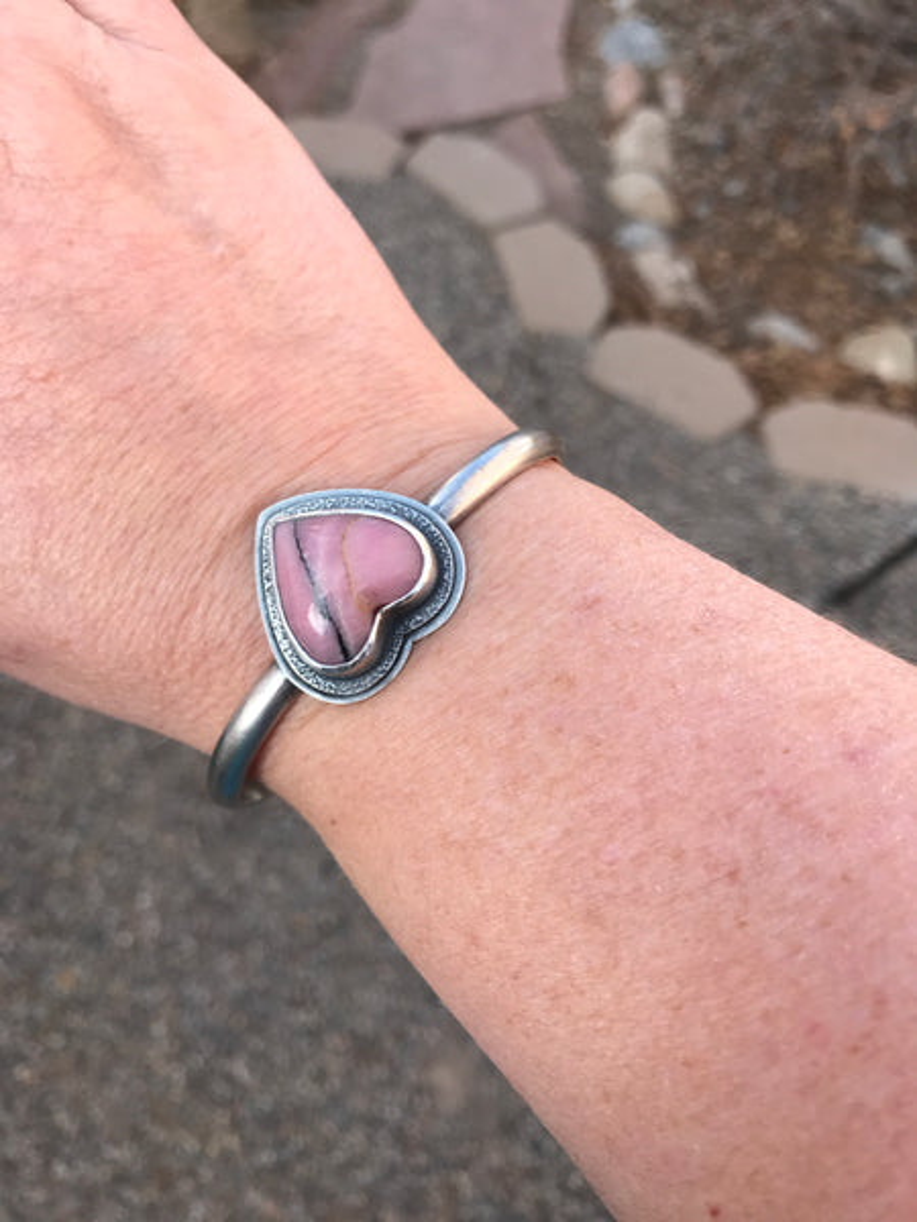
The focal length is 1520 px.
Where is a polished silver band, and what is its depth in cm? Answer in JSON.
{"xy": [282, 687], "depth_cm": 18.6}
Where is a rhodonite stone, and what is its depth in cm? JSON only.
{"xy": [341, 579], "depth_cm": 18.3}
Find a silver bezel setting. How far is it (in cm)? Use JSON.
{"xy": [388, 620], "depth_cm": 18.2}
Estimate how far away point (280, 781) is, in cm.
19.5
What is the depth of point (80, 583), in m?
0.20
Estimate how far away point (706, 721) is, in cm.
17.6
